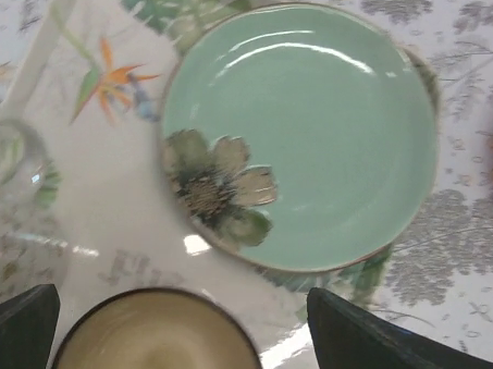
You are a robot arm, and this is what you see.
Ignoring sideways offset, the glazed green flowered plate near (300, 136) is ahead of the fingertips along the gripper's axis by 7.2 inches.
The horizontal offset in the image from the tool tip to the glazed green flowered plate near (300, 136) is 3.4 inches to the right.
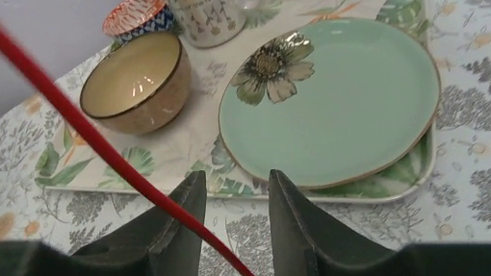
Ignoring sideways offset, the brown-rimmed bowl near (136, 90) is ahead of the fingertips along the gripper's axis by 9.7 inches.
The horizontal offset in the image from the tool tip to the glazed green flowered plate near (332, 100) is 3.4 inches to the right.
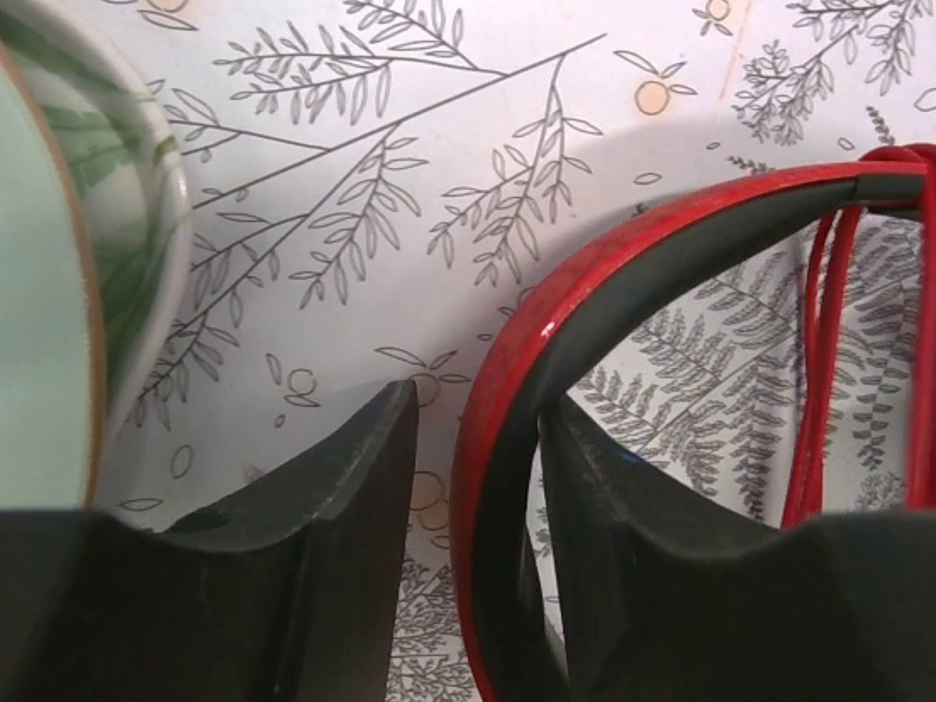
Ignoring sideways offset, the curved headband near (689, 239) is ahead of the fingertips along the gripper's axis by 0.3 inches.
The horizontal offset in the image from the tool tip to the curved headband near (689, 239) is 1.5 inches to the right.
